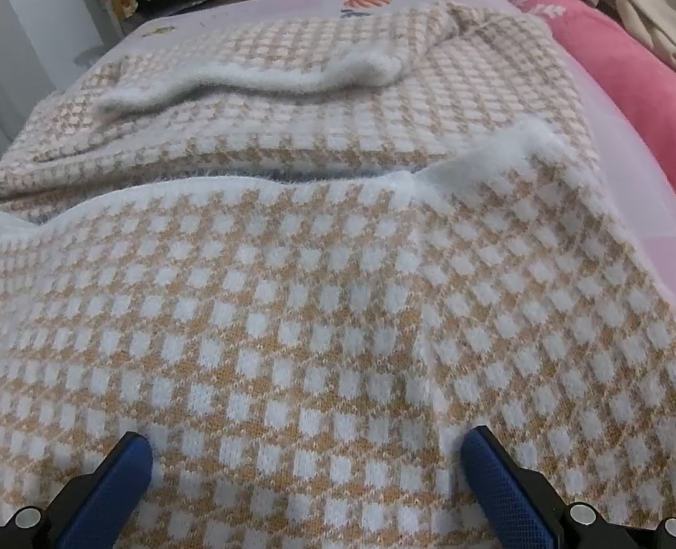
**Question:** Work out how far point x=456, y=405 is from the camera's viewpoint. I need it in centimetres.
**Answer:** 10.5cm

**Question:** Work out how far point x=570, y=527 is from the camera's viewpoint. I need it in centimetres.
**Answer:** 5.6cm

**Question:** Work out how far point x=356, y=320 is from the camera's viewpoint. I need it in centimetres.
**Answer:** 12.0cm

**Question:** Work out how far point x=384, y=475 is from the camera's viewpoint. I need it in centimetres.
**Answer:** 9.6cm

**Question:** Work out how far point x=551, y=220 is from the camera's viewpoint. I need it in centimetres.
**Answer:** 12.8cm

